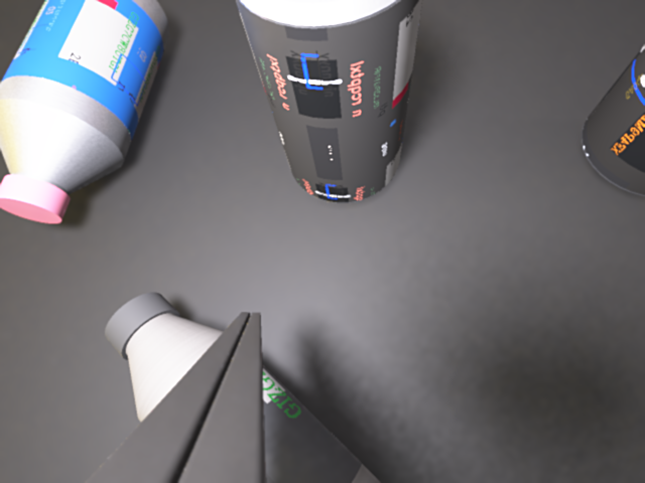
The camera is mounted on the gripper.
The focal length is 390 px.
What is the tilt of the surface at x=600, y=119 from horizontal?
about 90°

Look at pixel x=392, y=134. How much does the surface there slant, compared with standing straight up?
about 0°

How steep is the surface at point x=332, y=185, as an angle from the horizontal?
about 90°

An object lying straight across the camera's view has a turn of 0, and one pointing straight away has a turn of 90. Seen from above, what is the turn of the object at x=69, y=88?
about 83°

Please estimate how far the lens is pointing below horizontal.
about 67°

